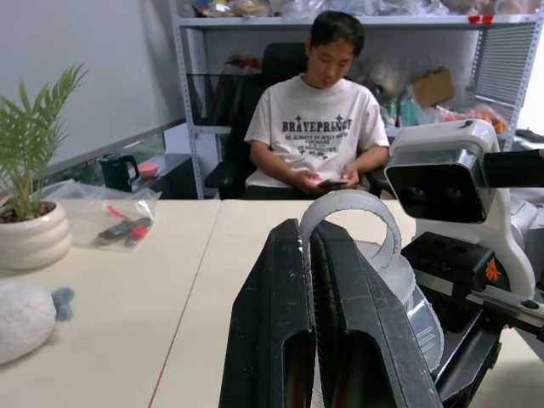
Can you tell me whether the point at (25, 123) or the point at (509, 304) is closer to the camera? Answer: point at (509, 304)
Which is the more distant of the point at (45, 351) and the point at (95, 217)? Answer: point at (95, 217)
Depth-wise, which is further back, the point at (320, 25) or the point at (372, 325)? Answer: point at (320, 25)
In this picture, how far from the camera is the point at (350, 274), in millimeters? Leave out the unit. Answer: 72
